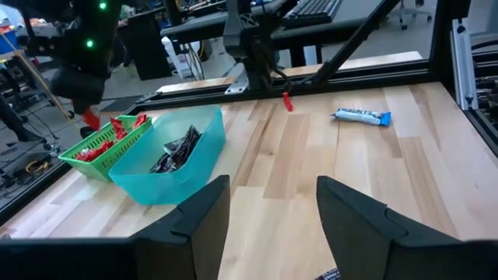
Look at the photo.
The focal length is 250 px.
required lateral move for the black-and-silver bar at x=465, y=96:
right
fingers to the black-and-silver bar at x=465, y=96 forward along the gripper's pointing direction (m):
0.289
